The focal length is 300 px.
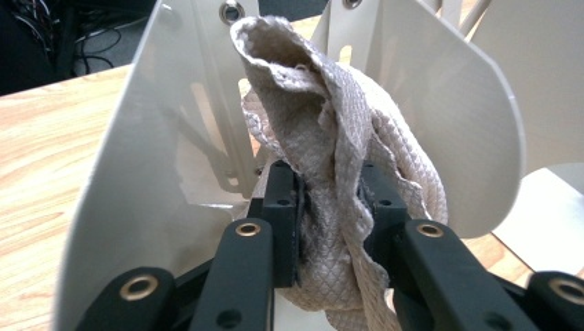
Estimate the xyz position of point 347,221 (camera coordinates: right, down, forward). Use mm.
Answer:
(15, 15, 80)

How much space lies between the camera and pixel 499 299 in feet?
0.168

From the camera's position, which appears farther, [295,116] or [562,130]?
[562,130]

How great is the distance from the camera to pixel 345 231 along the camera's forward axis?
81 millimetres

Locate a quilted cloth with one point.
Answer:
(338, 138)

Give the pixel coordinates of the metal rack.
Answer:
(442, 104)

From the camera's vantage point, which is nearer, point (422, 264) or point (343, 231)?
point (422, 264)

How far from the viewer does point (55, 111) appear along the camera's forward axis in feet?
0.992

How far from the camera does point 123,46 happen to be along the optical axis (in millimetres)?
1434

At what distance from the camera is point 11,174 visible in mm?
258

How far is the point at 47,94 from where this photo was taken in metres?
0.317

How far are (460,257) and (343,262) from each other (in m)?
0.031

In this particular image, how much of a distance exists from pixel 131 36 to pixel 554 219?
1.741 meters

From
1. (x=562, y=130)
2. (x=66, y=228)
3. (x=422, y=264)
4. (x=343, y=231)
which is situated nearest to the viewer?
(x=422, y=264)

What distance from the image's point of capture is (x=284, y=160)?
0.097m

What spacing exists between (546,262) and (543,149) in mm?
81

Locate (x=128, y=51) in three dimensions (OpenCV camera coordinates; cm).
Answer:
(-77.4, -54.0, 140.5)

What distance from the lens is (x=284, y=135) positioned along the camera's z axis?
0.092 m

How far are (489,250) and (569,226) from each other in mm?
67
